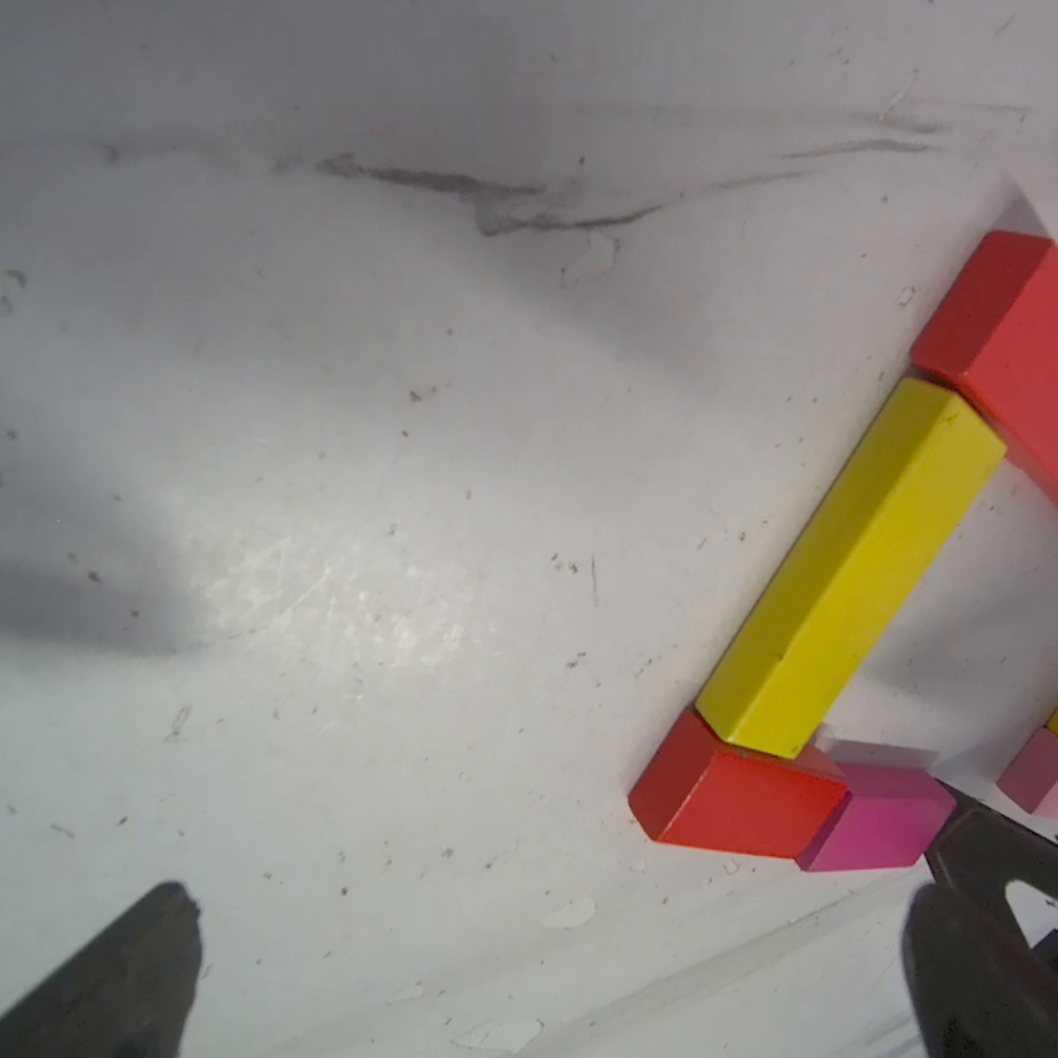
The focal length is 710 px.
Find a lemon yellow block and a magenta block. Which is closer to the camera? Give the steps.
Lemon yellow block: at (923, 463), depth: about 15.5 cm
Magenta block: at (895, 810), depth: about 22.2 cm
Compare the depths: 15.5 < 22.2
Closer: lemon yellow block
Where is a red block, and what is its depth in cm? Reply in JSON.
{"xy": [1014, 340], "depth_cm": 15.0}
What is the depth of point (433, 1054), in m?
0.20
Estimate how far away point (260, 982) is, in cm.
15.8
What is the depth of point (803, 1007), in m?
0.30
